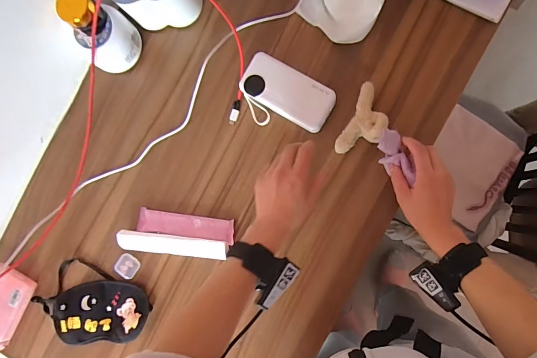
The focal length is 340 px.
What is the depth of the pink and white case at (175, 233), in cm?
55.9
